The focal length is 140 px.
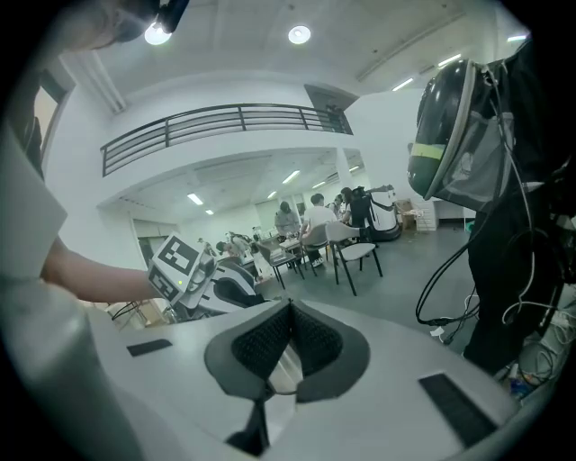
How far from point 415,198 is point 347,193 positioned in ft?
6.670

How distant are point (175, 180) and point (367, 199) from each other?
399.3 centimetres

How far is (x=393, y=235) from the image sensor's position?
7.798ft

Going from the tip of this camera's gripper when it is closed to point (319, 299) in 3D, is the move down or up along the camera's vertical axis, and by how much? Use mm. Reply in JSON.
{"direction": "down", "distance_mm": 789}

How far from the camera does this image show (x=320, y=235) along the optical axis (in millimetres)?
1948

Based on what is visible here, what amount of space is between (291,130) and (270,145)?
0.682m

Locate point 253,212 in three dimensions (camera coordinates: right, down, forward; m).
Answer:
(-1.564, -0.830, 5.671)

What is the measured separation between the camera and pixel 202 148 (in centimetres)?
195.1

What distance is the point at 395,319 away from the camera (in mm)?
880

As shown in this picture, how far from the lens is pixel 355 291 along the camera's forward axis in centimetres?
146.9

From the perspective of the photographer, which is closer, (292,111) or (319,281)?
(319,281)

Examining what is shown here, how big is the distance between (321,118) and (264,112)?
177.2 cm

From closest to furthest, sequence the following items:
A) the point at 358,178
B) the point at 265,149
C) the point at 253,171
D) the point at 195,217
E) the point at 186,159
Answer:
the point at 186,159
the point at 265,149
the point at 253,171
the point at 195,217
the point at 358,178

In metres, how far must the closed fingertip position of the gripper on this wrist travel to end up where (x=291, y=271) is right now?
2.660

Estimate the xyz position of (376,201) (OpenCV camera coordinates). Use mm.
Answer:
(1745, -610, 2444)

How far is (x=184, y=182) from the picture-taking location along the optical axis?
8.825 ft

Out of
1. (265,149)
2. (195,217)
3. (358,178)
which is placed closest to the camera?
(265,149)

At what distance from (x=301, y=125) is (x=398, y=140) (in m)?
2.407

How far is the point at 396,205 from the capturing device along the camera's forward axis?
8.190 ft

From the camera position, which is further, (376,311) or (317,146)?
(317,146)

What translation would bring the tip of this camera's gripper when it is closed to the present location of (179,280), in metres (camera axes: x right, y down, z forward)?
(-0.144, 0.014, 0.044)

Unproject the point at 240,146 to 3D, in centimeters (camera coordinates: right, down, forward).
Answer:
(-91.2, -158.0, 220.6)

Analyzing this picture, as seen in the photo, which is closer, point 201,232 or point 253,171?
point 253,171

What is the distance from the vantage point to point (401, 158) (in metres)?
2.476

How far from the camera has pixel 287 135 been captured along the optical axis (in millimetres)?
2562

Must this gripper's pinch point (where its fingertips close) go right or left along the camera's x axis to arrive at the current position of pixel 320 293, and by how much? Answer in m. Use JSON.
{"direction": "right", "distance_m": 0.410}

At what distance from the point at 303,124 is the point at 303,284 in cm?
366.2
